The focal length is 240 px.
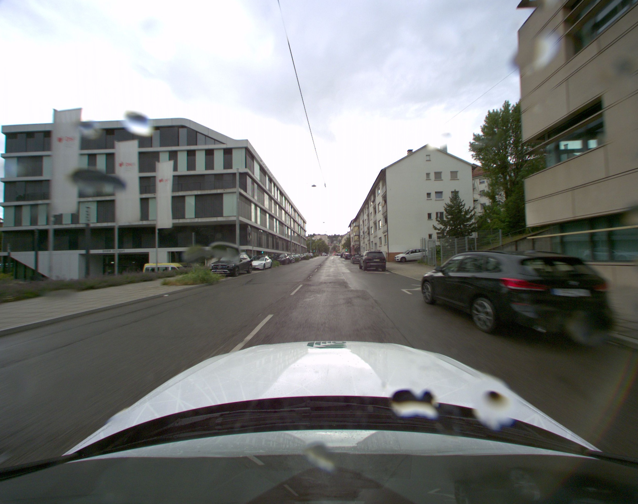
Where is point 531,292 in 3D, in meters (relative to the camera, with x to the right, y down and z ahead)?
(3.49, 0.70, 4.01)

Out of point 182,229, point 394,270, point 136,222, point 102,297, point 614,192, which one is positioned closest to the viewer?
point 614,192

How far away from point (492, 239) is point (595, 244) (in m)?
17.8

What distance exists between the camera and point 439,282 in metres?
6.55

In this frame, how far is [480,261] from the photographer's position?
16.8ft

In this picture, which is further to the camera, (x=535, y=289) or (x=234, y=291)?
(x=234, y=291)

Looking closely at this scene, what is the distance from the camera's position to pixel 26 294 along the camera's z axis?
9.02 metres

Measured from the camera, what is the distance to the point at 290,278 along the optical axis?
53.0ft

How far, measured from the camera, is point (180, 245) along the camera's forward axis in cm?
3395

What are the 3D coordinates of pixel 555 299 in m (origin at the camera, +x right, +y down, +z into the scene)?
(3.79, 0.80, 3.91)

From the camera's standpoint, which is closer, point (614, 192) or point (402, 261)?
point (614, 192)

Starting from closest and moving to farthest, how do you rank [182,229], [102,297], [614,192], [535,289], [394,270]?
[535,289] → [614,192] → [102,297] → [394,270] → [182,229]

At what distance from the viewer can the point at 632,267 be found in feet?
25.8

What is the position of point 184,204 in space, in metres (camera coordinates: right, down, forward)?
(-18.53, -6.07, 31.76)

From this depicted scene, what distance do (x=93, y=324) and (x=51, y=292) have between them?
632 centimetres

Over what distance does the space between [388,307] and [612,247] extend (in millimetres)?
8983

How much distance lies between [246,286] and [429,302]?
944 cm

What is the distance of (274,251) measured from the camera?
4746cm

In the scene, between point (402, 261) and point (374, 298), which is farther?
point (402, 261)

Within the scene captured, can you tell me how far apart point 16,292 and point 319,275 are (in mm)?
14459

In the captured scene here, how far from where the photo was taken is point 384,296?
9005mm

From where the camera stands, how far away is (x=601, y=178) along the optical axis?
857 cm

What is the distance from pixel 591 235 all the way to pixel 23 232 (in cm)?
6023
